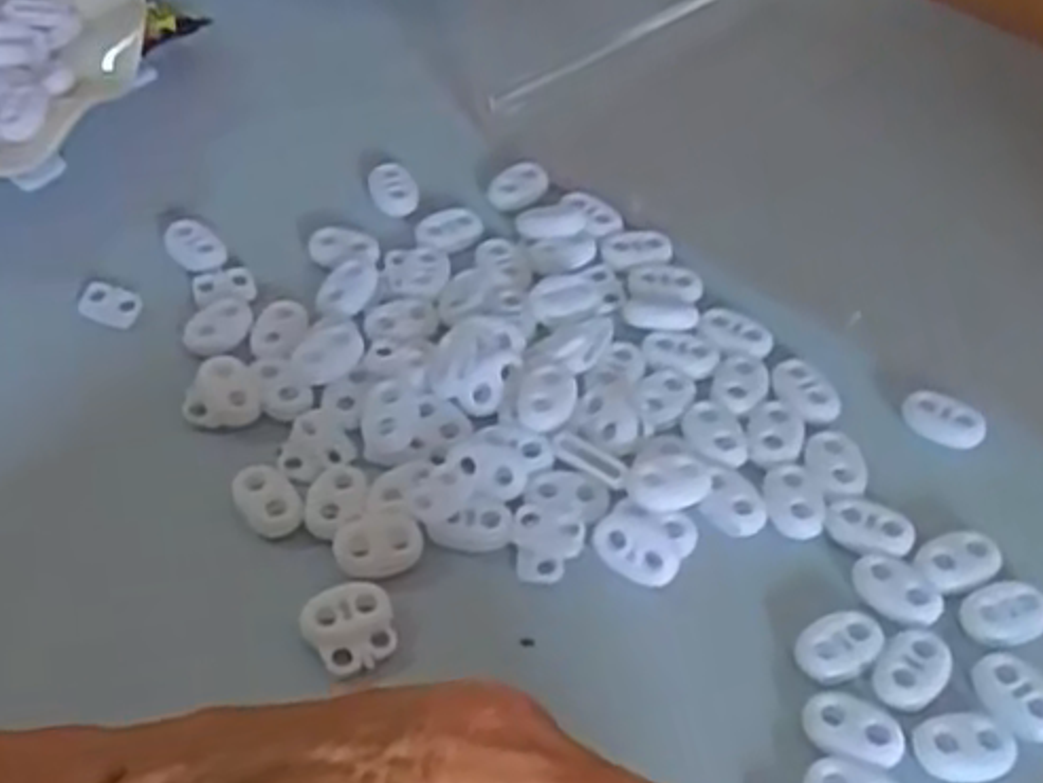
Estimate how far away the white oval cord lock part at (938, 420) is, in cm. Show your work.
Opposite edges: (901, 403), (985, 438)
Actual span ≈ 2.5 cm
Span in the image = √((985 − 901)² + (438 − 403)²) = 91 px
Focal length ≈ 1350 px
Distance from the camera = focal length × actual span ÷ span in the image = 1350 × 2.5 ÷ 91 = 37.1 cm
